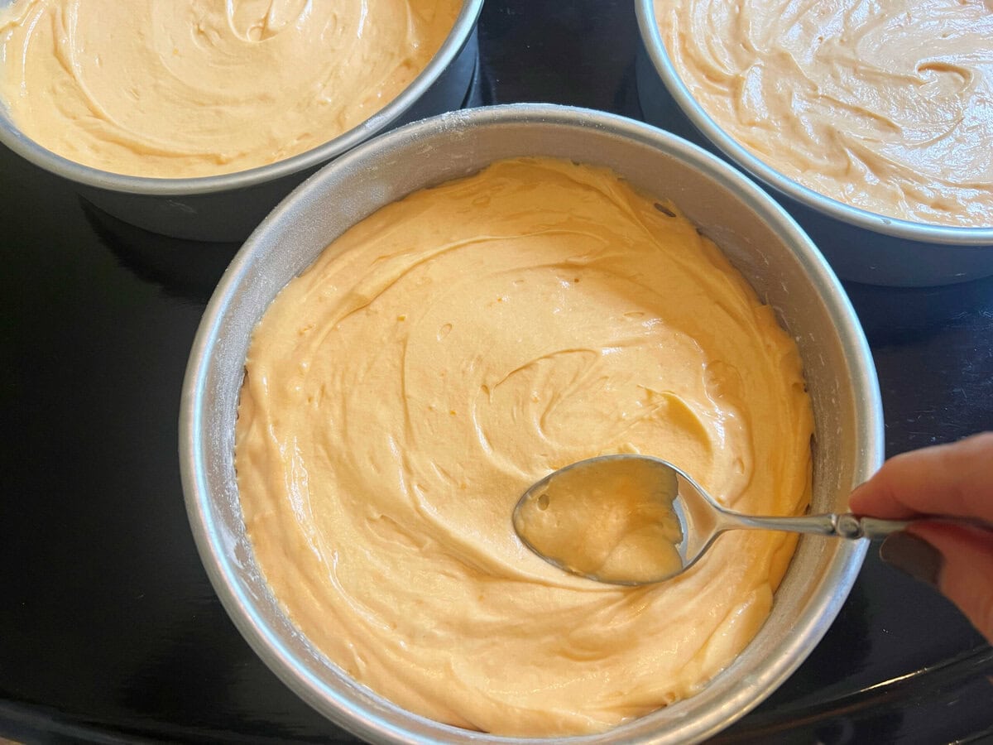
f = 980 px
How far is the spoon handle at pixel (x=825, y=525) from me, looking through this camera in centimetres?
Answer:
26.4 cm
Compare the depth of the metal spoon at pixel (x=645, y=521) and the spot at (x=721, y=100). Which is farther?
Answer:
The spot at (x=721, y=100)
camera to the spot at (x=611, y=161) distance pls
Give it in centimetres.
Answer:
35.2 cm
What is the distance between the metal spoon at pixel (x=645, y=521) and the spoon handle at pixel (x=825, y=525), measured point to point in centimetres?
Answer:
6.5 cm
Estimate the distance between the camera and the spot at (x=293, y=43). Give it in centimetres.
Answer:
42.1 cm
depth from camera for the spot at (x=452, y=224)
Give it in centimetres.
Answer:
36.3 cm
How far from the spot at (x=721, y=100) is the spot at (x=452, y=224) in centimetres?
Answer:
13.0 cm
